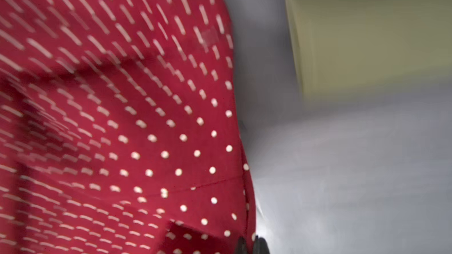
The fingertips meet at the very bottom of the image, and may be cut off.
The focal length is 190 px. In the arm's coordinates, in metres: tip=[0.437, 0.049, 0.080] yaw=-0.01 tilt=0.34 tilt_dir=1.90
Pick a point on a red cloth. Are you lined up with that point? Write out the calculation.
Red cloth: at (125, 222)
Spot straight below the gripper: (261, 189)
Error right in the picture ≈ -0.108 m
Error up in the picture ≈ -0.022 m
Picture right, in the arm's axes = (cos(yaw), sin(yaw)) = (cos(-0.01), sin(-0.01)) = (1.000, -0.010)
Picture up, in the arm's axes = (-sin(yaw), cos(yaw)) = (0.010, 1.000)
Move = error right × picture right + error up × picture up = -0.108 × (1.000, -0.010) + (-0.022) × (0.010, 1.000) = (-0.108, -0.021) m
Goal = tip + move = (0.437, 0.049) + (-0.108, -0.021) = (0.329, 0.028) m
Distance to move = √((-0.108)² + (-0.021)²) = 0.110 m
Lined up (within 0.02 m)? 0.110 ≥ 0.02, so no
